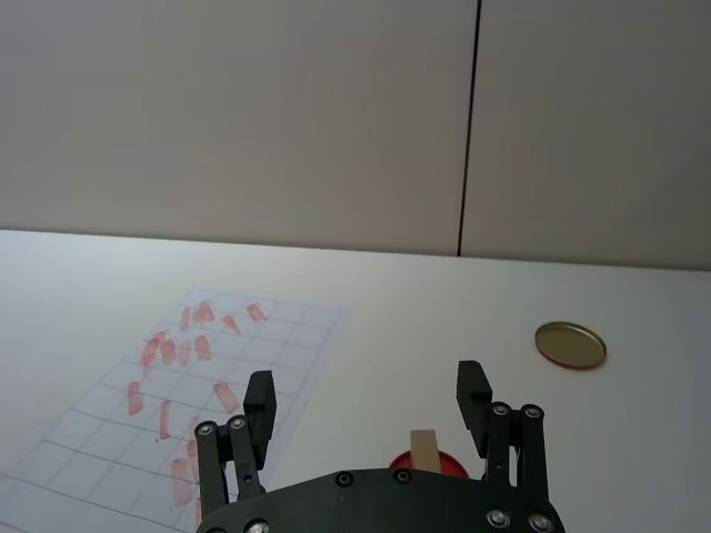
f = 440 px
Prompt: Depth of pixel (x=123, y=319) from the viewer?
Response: 502 mm

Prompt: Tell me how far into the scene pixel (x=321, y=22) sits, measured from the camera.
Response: 461 mm

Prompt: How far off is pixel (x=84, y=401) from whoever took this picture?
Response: 405 mm

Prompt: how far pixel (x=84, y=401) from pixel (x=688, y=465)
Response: 512 mm

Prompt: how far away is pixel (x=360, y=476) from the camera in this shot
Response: 113 mm

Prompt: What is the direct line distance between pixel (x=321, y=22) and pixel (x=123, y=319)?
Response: 397 mm

